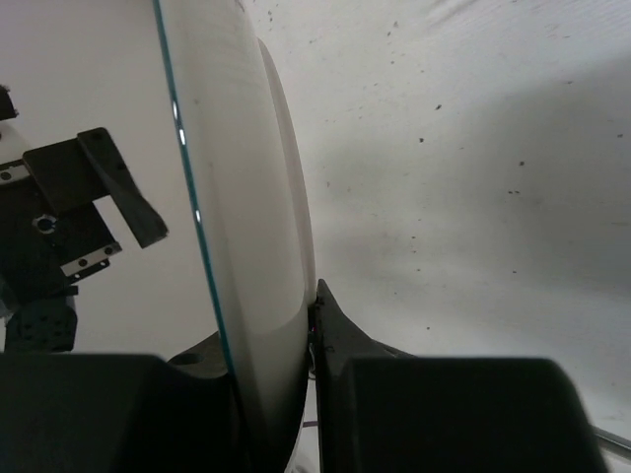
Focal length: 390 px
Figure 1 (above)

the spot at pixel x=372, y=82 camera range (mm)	386
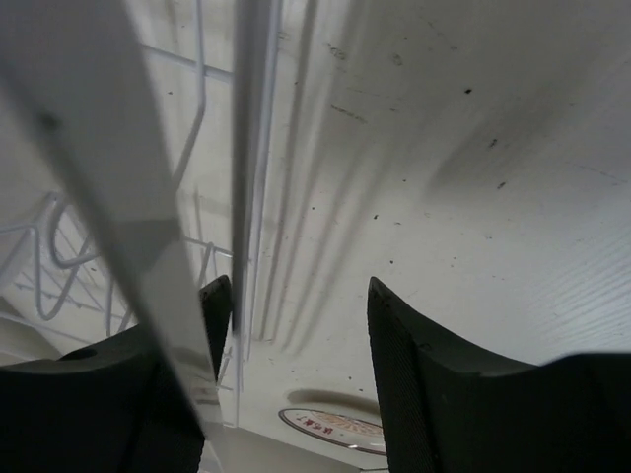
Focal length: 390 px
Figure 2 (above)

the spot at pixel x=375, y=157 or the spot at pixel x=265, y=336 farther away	spot at pixel x=265, y=336
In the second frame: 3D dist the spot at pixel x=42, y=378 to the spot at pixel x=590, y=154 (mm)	167
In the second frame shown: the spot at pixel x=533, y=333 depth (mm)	242
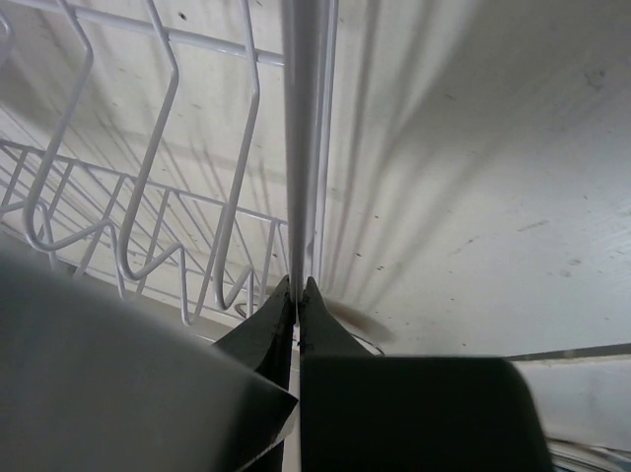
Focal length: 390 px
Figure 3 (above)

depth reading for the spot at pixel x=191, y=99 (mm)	173
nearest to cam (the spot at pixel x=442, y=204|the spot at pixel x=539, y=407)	spot at pixel x=442, y=204
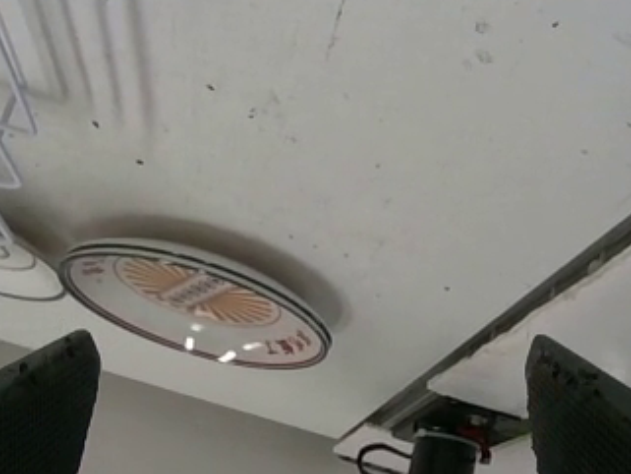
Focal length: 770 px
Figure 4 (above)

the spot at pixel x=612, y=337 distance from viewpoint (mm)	466
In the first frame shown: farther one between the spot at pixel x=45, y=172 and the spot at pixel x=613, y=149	spot at pixel x=45, y=172
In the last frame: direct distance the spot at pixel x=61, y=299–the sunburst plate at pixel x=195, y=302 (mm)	194
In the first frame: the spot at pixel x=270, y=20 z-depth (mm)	522
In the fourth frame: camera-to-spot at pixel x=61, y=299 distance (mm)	718
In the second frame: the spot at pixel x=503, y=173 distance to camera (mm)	154
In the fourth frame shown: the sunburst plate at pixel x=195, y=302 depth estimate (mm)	588
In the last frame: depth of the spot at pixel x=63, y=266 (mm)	539
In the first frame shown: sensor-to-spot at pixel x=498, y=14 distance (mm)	262
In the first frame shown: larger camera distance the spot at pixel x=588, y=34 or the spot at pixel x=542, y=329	spot at pixel x=542, y=329
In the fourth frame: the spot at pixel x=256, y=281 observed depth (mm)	484
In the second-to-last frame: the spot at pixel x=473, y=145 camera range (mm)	146
